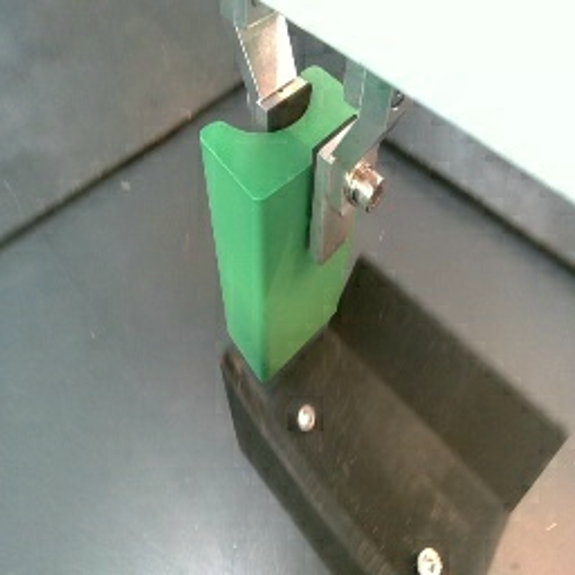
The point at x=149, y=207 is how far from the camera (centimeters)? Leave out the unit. 28.4
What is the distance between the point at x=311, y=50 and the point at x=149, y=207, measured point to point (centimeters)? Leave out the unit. 20.2
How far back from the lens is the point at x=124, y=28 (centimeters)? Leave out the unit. 29.6
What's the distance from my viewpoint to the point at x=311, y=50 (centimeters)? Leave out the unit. 35.3
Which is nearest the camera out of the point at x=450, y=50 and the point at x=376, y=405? point at x=450, y=50
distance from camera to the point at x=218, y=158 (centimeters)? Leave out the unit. 12.9
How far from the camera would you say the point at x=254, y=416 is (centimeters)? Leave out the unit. 13.8
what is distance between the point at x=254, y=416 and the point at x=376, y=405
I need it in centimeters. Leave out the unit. 9.0
